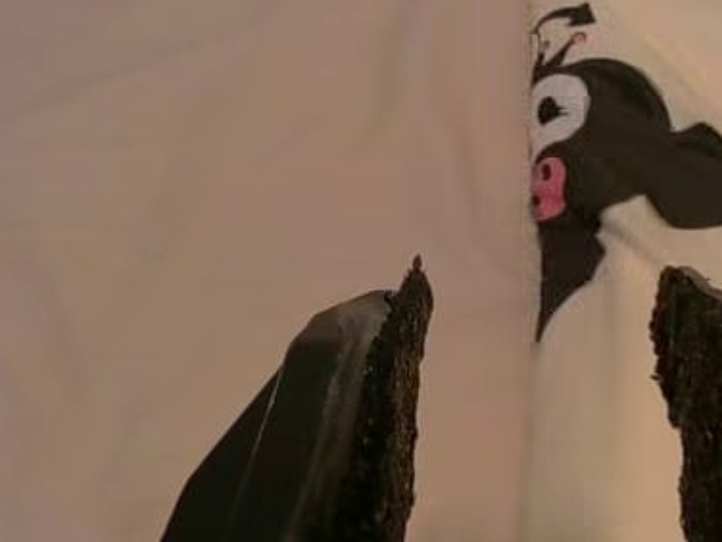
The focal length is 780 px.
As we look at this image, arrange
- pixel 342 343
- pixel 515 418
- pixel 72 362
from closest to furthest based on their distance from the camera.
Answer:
pixel 342 343
pixel 515 418
pixel 72 362

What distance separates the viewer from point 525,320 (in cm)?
40.6

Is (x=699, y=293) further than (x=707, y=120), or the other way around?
(x=707, y=120)

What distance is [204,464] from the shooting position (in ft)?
0.238

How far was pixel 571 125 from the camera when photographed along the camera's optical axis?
423mm

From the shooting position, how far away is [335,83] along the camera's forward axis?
556mm

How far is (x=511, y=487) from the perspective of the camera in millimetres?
358

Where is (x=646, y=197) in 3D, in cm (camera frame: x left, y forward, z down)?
(-14.2, 37.7, -3.6)

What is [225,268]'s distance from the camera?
1.547 ft

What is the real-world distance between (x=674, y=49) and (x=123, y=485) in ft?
1.229

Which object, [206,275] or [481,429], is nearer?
[481,429]

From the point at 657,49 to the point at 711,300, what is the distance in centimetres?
39.2

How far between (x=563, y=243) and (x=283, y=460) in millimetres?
346

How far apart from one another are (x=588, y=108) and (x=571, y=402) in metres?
0.168

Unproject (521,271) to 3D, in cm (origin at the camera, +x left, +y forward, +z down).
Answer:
(-8.8, 42.5, 0.1)

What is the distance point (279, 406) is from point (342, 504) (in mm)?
12

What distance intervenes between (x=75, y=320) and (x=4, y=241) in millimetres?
91

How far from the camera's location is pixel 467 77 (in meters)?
0.532

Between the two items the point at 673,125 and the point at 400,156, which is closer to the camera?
the point at 673,125

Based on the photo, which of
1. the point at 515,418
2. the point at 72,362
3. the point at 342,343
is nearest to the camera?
the point at 342,343

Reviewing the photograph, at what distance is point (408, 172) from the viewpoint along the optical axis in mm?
491

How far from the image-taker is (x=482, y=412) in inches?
15.06

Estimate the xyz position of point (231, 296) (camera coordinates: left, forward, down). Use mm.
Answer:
(72, 459, 15)
